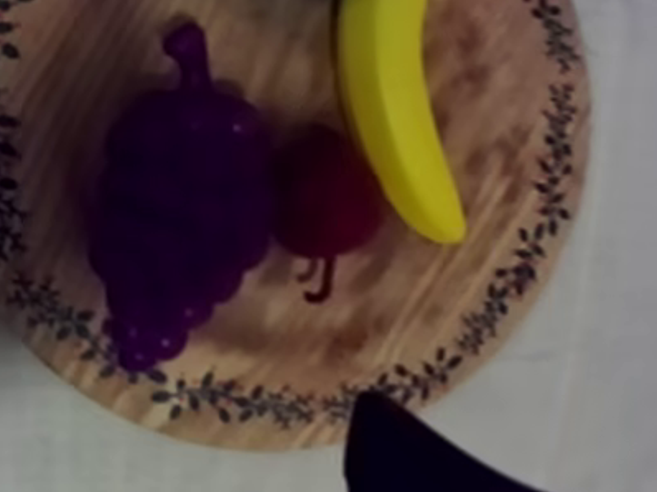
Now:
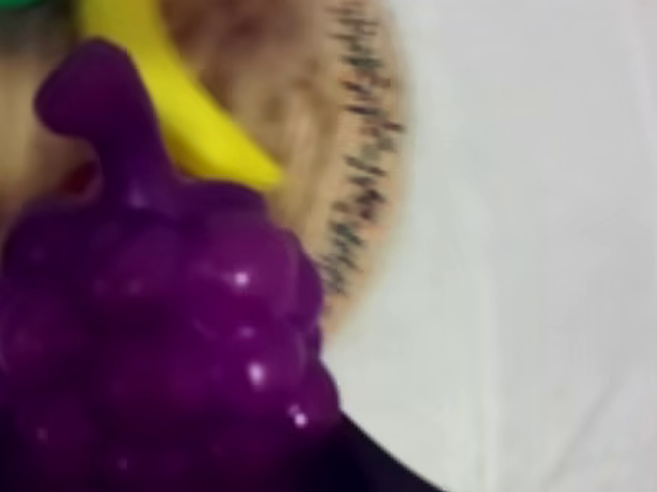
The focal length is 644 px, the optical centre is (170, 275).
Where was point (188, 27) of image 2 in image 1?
[428, 54]
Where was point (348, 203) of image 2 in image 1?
[507, 271]
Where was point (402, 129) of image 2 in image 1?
[567, 216]
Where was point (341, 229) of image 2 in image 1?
[495, 294]
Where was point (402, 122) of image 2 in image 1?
[569, 209]
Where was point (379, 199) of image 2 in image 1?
[531, 275]
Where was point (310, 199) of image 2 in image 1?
[481, 260]
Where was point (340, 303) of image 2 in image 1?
[468, 357]
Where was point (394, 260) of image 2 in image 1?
[516, 328]
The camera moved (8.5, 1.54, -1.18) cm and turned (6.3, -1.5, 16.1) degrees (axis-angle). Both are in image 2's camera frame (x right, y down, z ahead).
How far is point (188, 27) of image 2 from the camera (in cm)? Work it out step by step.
Match in image 1: (428, 54)
Lens distortion: too large to triangulate
Depth by eye ≈ 27.7 cm
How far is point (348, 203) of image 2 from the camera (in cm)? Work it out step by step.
Match in image 1: (507, 271)
Lens distortion: too large to triangulate
Depth by eye ≈ 29.2 cm
